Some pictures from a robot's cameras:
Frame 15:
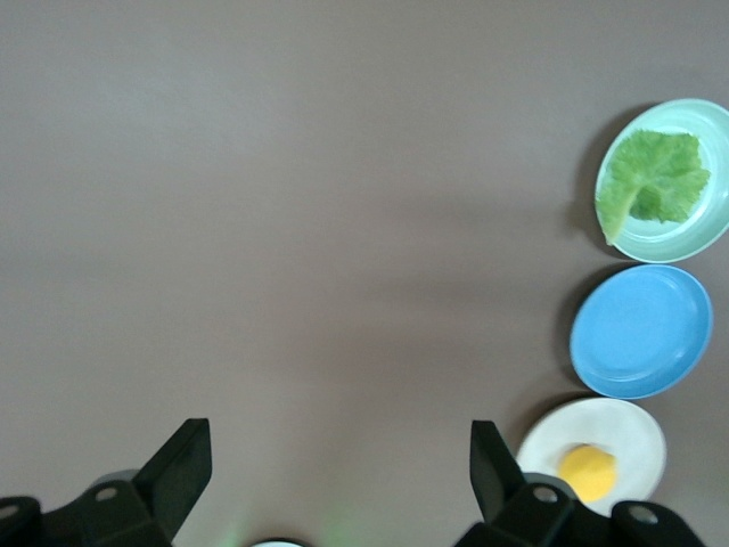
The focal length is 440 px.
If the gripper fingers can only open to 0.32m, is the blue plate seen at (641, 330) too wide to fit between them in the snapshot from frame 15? no
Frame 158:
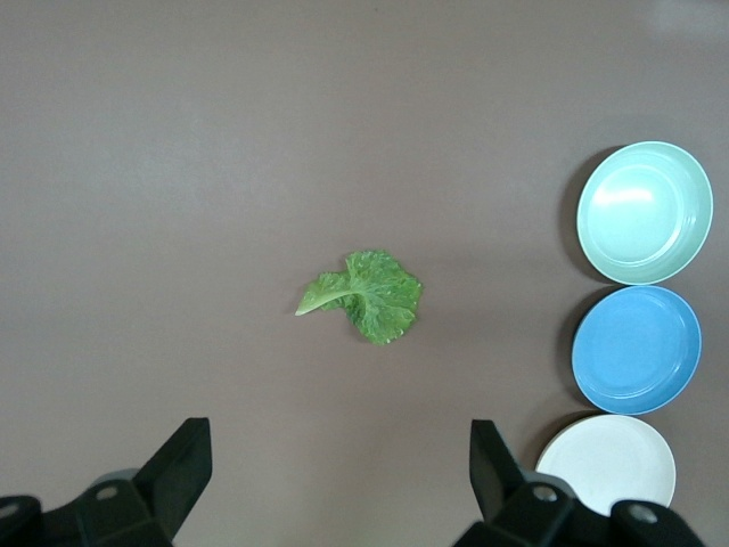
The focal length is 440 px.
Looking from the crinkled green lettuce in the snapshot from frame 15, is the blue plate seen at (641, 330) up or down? down
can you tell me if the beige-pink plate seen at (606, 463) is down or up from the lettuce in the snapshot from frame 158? down
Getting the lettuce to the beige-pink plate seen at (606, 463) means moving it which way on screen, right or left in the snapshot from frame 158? right
